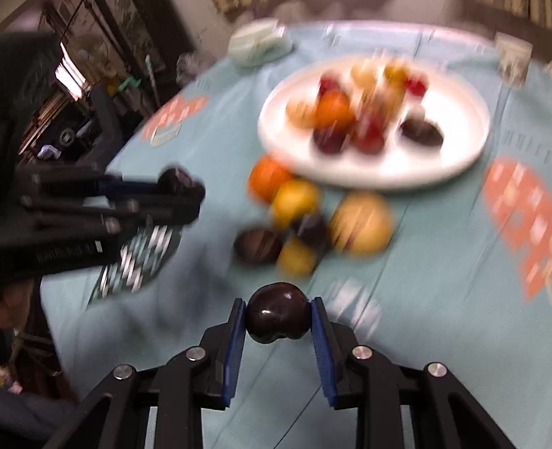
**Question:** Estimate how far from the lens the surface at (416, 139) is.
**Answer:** 201 mm.

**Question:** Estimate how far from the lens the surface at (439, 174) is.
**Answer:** 158 mm.

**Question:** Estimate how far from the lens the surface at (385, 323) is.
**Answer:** 149 mm.

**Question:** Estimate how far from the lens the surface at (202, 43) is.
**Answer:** 1259 mm.

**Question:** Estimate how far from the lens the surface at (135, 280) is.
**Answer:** 240 mm.

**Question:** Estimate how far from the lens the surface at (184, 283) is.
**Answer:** 216 mm.

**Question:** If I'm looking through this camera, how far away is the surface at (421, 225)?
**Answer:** 175 mm.

